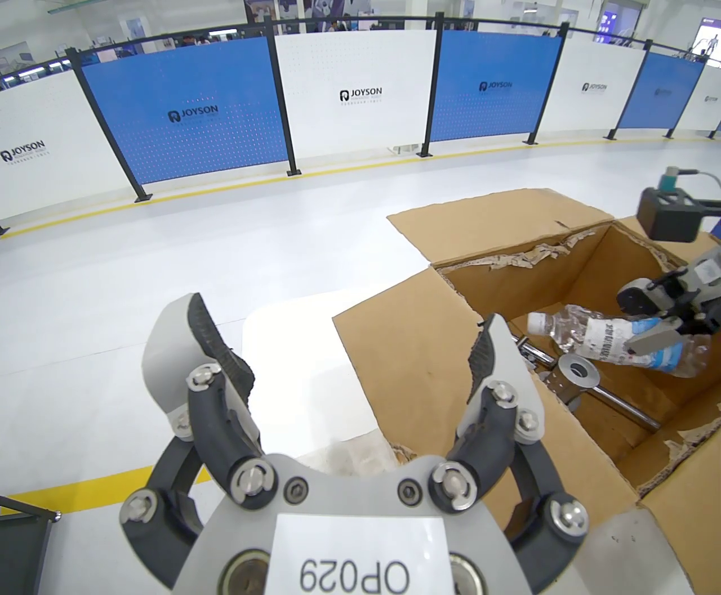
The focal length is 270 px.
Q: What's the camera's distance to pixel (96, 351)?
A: 47.3 inches
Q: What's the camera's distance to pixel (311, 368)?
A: 15.9 inches
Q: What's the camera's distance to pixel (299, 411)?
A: 14.0 inches
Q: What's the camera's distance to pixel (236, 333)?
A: 49.4 inches
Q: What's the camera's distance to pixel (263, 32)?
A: 75.6 inches
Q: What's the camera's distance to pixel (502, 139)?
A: 123.2 inches
